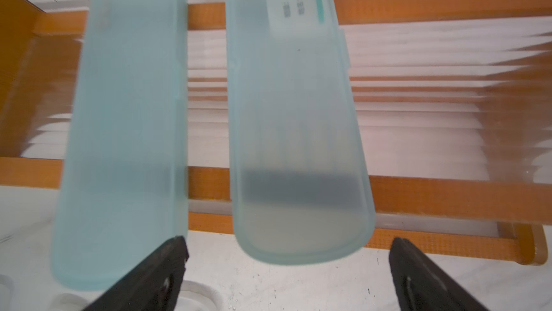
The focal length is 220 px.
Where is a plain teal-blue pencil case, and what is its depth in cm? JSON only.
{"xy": [128, 134], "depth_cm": 13.3}
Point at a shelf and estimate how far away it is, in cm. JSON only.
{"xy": [454, 198], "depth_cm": 11.7}
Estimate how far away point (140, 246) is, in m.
0.12
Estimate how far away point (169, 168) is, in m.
0.12
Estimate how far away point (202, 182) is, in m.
0.13
